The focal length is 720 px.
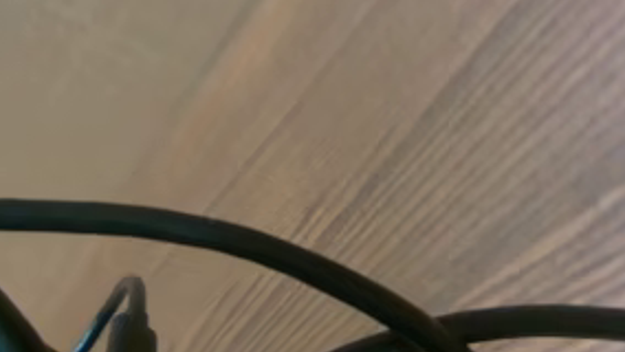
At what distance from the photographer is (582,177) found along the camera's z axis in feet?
1.021

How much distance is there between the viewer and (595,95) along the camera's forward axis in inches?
12.58

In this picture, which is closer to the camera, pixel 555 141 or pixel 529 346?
pixel 529 346

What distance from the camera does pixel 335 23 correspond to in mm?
508

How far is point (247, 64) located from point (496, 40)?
26.9 centimetres

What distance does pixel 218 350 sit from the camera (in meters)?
0.488

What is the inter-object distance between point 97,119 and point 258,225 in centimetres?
28.2

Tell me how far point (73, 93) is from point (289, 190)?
0.986 ft

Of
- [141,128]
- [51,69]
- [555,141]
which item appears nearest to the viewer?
[555,141]

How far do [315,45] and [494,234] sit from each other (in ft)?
0.762

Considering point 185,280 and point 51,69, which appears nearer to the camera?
point 185,280

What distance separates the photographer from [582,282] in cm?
29.5

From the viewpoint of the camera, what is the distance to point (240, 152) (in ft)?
1.831

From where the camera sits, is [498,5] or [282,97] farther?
[282,97]

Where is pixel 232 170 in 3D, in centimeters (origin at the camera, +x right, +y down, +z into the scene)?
(-6.5, -0.4, 56.2)

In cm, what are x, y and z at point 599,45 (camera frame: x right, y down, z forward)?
(11.5, -5.3, 32.8)

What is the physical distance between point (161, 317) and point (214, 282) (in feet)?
0.270

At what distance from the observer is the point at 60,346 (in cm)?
77.2

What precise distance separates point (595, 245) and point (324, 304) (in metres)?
0.160

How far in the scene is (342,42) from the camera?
49.4cm

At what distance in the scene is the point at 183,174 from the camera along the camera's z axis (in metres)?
0.638

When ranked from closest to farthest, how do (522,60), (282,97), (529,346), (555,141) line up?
1. (529,346)
2. (555,141)
3. (522,60)
4. (282,97)

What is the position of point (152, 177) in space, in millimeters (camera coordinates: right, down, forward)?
(-160, 1, 699)
